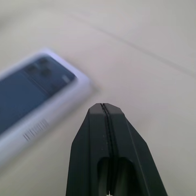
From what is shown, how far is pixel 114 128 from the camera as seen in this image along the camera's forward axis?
0.068m

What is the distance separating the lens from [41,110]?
0.518ft

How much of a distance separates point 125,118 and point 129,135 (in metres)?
0.010

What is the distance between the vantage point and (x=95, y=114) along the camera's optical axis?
76 mm

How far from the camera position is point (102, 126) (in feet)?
0.228

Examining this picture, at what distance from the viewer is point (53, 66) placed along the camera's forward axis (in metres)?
0.195

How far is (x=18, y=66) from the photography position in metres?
0.195

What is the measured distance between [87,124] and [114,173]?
23 mm

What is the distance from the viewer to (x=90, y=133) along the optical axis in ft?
0.215

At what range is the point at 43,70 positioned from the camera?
19.1 centimetres

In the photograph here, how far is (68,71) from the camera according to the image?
7.53 inches

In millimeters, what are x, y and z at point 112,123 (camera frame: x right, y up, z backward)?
(6, -11, -71)

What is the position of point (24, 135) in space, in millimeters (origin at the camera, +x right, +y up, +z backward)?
(-70, -36, -148)

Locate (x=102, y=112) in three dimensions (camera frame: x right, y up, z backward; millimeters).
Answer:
(2, -7, -78)
